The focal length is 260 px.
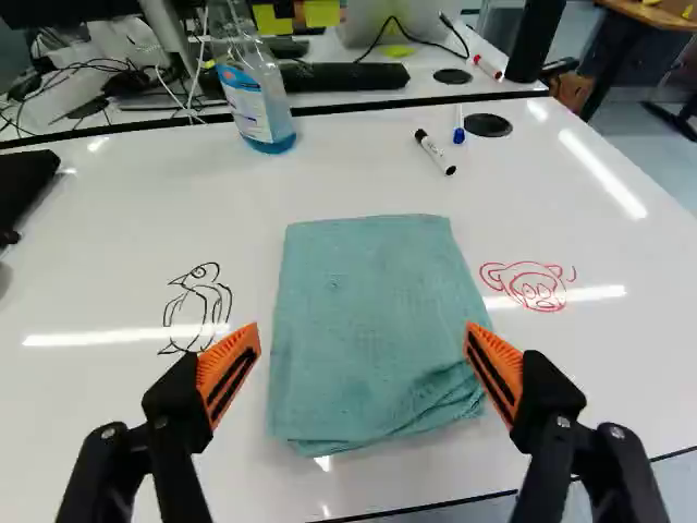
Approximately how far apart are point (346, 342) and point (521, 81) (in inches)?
27.45

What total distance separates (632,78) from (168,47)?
11.128 ft

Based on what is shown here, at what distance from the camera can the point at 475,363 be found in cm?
16.5

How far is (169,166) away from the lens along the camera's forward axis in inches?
16.72

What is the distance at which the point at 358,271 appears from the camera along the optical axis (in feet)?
0.91

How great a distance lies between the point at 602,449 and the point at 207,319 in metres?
0.30

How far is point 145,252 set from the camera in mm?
318

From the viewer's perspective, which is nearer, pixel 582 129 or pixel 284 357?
pixel 284 357

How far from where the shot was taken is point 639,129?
6.722 feet

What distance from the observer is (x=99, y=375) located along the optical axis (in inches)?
9.20

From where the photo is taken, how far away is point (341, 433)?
18.7 cm

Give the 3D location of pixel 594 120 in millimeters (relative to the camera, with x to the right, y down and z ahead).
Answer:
(1997, -1278, 2129)

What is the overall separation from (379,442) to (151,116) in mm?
700

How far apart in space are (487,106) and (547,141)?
149 mm

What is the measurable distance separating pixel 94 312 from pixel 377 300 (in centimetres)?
30.2

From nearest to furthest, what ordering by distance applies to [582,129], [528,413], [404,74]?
[528,413], [582,129], [404,74]

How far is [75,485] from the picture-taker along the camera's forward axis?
80 millimetres

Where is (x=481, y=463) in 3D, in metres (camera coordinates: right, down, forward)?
(0.093, 0.144, 0.192)

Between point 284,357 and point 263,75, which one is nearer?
point 284,357

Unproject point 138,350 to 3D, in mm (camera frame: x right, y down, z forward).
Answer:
(-211, 76, 247)

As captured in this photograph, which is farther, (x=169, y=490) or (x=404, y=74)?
(x=404, y=74)

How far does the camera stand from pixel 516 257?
301mm

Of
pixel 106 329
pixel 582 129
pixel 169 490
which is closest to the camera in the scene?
pixel 169 490
